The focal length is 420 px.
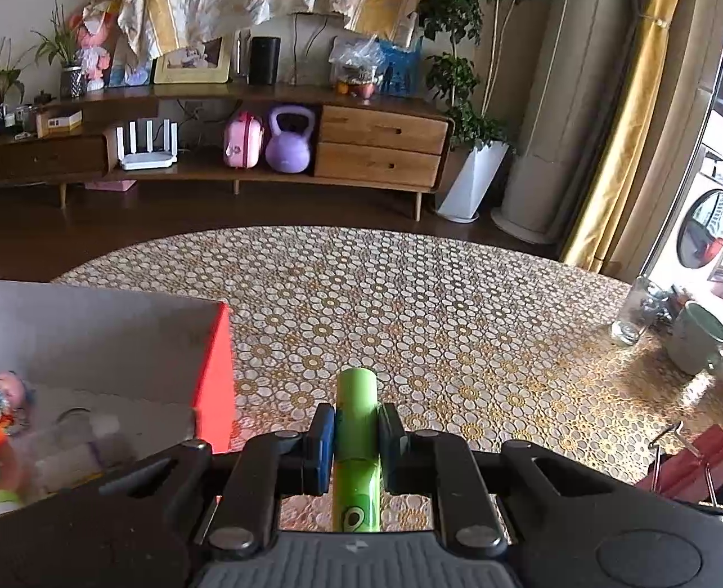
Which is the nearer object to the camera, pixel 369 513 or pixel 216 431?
pixel 369 513

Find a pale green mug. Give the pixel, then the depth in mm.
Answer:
(697,339), 425 mm

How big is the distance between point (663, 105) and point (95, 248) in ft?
7.484

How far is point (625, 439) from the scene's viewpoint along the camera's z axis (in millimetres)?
351

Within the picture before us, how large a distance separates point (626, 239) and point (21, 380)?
2.005 m

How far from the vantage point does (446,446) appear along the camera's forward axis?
100mm

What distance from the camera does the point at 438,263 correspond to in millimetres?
561

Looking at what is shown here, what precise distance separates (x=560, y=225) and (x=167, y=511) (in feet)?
6.319

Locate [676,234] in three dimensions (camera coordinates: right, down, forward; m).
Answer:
(1.504, -0.304, 1.591)

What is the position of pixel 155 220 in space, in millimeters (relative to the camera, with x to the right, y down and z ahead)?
(-813, -297, 1512)

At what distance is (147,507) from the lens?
2.43 inches

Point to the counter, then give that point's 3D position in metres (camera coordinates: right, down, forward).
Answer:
(416, 297), at (0.064, 0.004, 0.489)

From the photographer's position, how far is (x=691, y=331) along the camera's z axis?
434 millimetres

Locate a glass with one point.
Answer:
(636,312)

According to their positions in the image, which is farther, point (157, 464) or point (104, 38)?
point (104, 38)

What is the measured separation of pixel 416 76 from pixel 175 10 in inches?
42.50

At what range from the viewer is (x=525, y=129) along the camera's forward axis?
1.693 metres

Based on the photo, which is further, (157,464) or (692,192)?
(692,192)

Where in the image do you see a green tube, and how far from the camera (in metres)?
(356, 405), 0.136 metres

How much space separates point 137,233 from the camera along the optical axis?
4.669ft

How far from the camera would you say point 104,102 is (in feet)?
4.271

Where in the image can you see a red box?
(216, 365)
